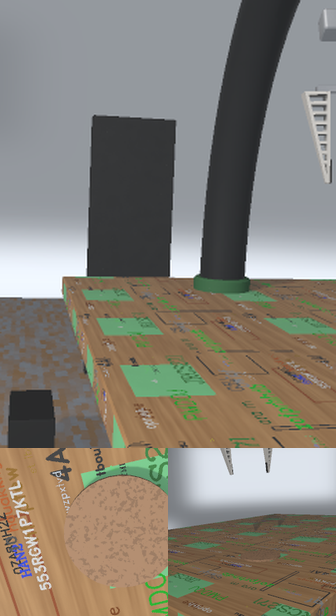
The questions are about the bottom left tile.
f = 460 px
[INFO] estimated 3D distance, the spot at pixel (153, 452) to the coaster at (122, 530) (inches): 2.4
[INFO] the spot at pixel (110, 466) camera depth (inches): 12.8
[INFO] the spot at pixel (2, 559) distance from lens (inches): 13.7
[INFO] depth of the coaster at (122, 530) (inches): 13.2
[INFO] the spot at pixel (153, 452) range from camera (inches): 12.6
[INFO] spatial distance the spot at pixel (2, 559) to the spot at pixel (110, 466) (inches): 4.2
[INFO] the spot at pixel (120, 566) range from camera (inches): 13.5
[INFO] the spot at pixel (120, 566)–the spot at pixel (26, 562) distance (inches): 2.8
